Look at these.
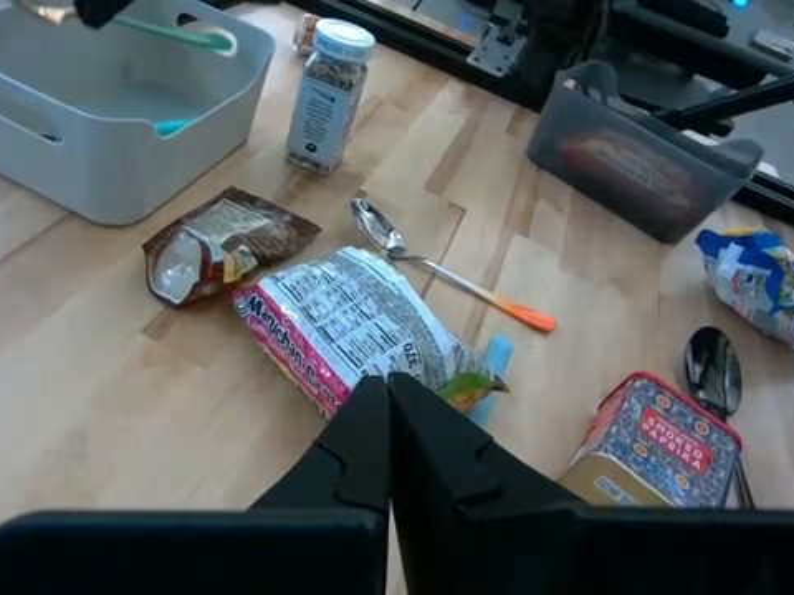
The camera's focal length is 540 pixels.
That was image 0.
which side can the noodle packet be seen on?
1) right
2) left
2
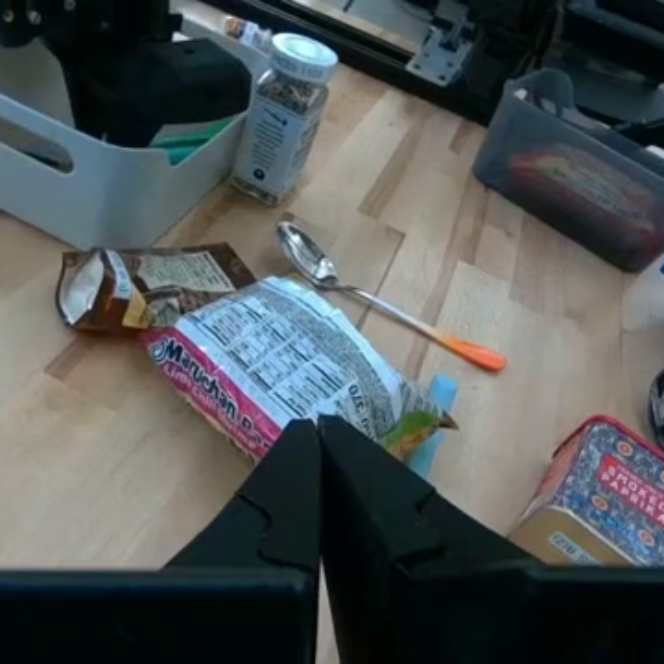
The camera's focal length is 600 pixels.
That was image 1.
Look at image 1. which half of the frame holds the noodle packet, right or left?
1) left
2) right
1
